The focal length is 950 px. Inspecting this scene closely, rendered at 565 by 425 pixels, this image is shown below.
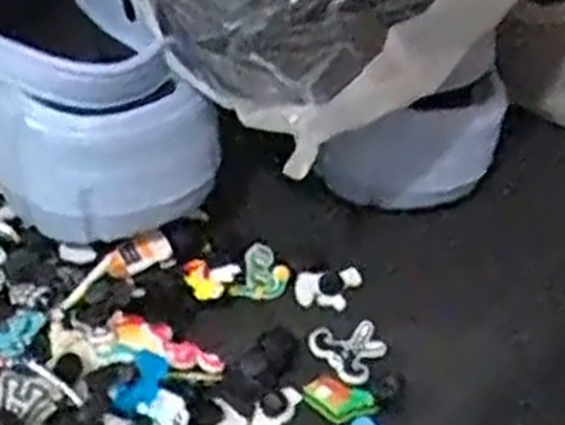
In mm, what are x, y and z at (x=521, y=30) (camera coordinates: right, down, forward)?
(132, -100, 527)

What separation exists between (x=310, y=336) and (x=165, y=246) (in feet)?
0.265

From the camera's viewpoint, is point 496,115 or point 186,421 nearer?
point 186,421

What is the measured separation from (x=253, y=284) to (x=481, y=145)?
0.467ft

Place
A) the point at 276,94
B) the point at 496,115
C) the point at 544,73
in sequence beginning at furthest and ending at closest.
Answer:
the point at 544,73 → the point at 496,115 → the point at 276,94

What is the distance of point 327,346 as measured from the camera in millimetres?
408

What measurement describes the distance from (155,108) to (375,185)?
12.7 centimetres

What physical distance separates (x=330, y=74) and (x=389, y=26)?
0.098 ft

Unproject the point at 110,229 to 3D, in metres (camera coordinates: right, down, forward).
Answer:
(-0.076, 0.008, 0.419)

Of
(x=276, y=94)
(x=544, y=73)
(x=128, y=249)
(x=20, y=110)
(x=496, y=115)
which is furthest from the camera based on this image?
(x=544, y=73)

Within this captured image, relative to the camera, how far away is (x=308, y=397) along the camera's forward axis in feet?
1.272

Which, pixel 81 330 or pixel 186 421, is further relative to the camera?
pixel 81 330

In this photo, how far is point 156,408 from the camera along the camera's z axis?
367mm

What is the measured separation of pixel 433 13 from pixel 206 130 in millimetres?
122

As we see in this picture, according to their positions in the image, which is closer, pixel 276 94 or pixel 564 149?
pixel 276 94

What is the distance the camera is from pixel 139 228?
42.6cm

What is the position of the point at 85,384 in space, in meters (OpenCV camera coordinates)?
(-0.077, 0.067, 0.374)

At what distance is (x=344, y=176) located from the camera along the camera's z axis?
1.596 ft

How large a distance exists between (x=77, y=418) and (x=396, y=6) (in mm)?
194

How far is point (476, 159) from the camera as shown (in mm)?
483

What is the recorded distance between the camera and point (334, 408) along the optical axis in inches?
15.03

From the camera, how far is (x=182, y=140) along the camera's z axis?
16.55 inches

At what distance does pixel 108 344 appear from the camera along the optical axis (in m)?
0.394
